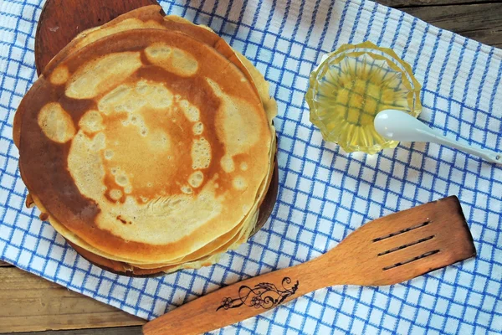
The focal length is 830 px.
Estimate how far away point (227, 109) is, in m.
0.730
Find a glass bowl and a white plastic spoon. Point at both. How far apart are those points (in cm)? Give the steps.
Glass bowl: pixel (360, 95), depth: about 80.7 cm
White plastic spoon: pixel (422, 133), depth: about 74.7 cm
Gap in the image plane: about 6.3 cm
Depth gap = 80.7 - 74.7 = 6.0 cm
Straight-line distance = sqrt(gap in the image plane^2 + depth gap^2) = sqrt(6.3^2 + 6.0^2) = 8.7 cm
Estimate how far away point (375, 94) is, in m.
0.808
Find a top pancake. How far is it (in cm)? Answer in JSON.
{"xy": [145, 145], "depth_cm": 73.2}
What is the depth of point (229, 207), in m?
0.730
